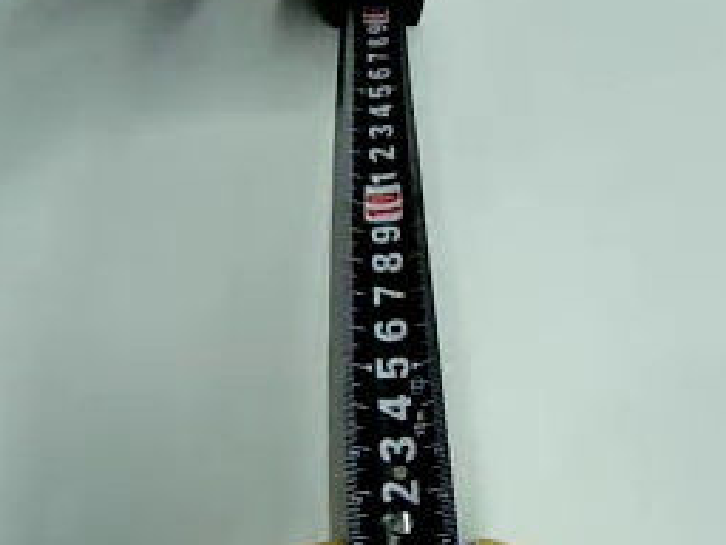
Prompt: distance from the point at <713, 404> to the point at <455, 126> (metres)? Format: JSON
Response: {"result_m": 0.125}

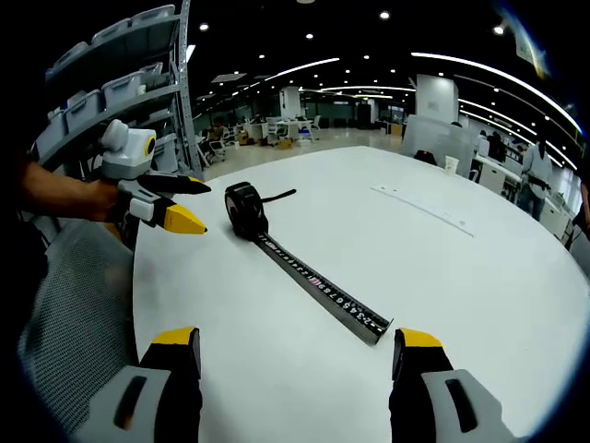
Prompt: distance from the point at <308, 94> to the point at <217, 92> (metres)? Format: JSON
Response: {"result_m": 2.855}

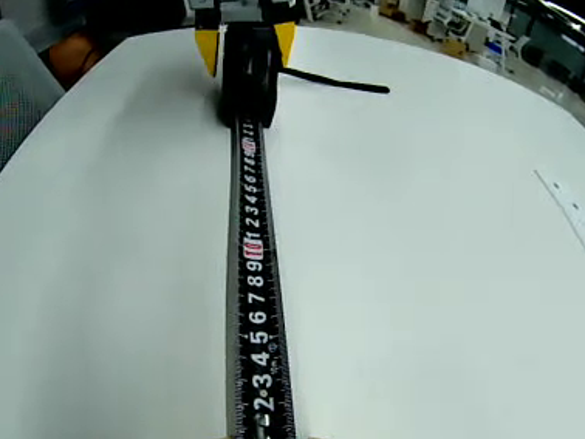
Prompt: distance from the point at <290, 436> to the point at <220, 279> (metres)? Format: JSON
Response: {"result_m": 0.089}

